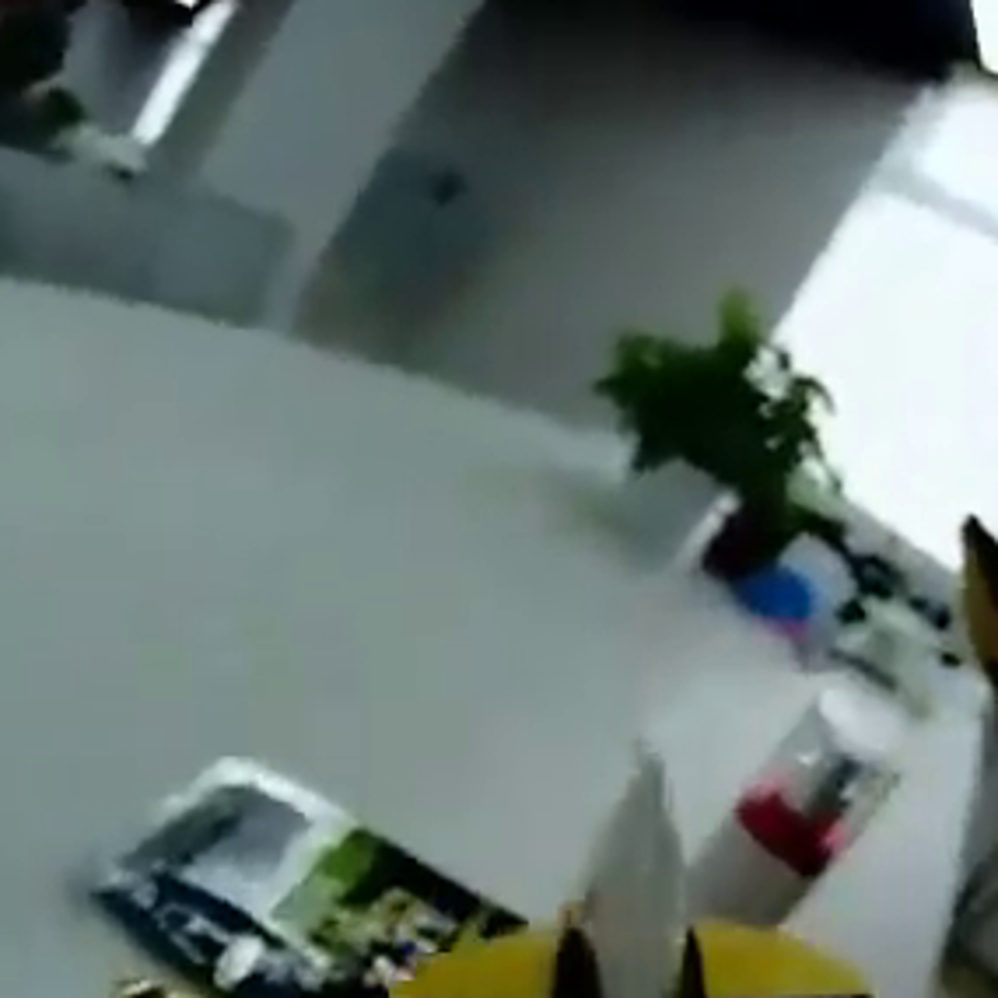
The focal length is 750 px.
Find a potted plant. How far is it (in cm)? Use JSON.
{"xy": [726, 411], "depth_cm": 102.1}
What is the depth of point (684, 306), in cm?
244.6
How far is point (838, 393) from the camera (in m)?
2.253
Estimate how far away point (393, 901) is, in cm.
27.4
